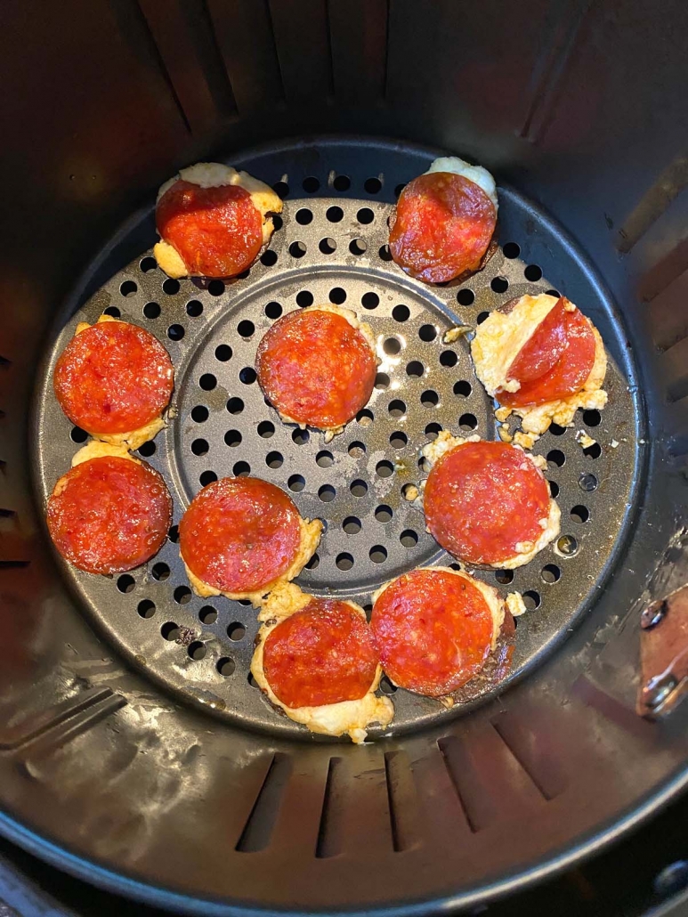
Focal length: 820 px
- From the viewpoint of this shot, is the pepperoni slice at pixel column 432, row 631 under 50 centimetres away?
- yep
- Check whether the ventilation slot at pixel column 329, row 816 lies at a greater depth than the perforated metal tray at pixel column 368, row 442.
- nope
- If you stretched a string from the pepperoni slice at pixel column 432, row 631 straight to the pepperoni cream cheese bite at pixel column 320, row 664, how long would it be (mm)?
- ~38 millimetres
